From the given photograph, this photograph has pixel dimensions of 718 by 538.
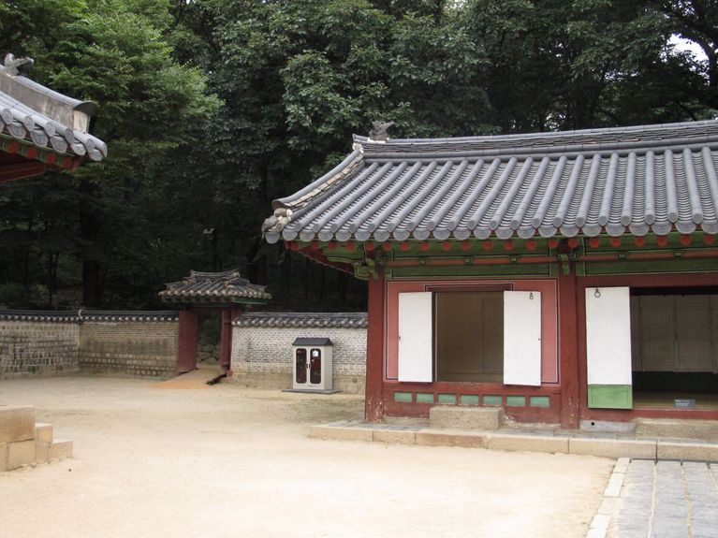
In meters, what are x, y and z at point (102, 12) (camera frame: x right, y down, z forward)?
(-7.15, -7.15, 19.73)

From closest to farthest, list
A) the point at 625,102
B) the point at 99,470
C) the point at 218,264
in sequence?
the point at 99,470, the point at 625,102, the point at 218,264

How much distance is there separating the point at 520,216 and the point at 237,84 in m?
16.1

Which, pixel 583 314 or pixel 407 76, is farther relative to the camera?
pixel 407 76

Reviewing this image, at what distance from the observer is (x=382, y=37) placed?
896 inches

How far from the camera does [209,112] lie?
862 inches

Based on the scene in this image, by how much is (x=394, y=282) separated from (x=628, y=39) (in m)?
14.7

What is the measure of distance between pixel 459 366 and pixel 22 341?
42.9ft

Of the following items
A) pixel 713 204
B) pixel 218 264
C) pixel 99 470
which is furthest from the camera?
pixel 218 264

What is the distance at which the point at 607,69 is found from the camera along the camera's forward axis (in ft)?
77.4

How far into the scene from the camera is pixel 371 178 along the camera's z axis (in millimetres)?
12395

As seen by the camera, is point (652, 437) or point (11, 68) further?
point (652, 437)

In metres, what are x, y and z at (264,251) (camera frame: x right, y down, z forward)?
(-3.57, -0.67, 26.92)

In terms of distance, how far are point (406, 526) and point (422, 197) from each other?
20.8 ft

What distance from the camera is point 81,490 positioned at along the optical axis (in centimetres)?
643

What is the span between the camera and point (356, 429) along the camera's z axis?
1008cm

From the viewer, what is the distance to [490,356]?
1515 cm

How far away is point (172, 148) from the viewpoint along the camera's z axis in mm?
22720

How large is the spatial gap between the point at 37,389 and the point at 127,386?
2.38 meters

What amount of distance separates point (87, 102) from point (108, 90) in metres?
13.2

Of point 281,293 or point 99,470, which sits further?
point 281,293

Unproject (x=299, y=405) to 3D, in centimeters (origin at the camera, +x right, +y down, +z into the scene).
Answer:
(-130, 295, 1545)

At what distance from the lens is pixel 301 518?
560 cm
